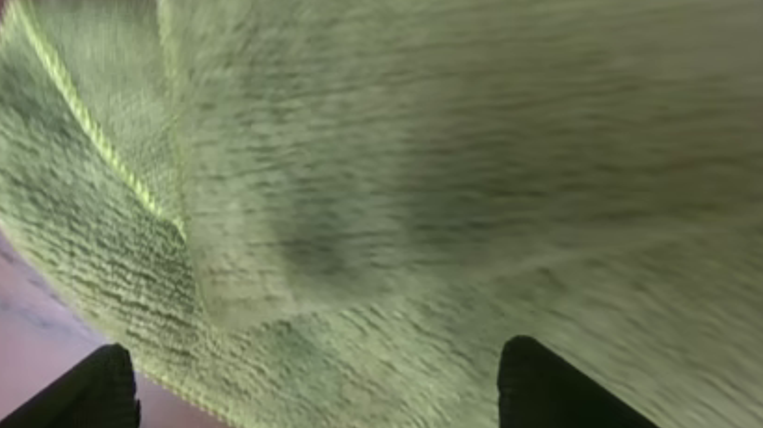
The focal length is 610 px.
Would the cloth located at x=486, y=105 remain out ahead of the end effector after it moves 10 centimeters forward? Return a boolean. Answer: false
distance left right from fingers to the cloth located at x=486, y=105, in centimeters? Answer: About 4.2 centimeters right.
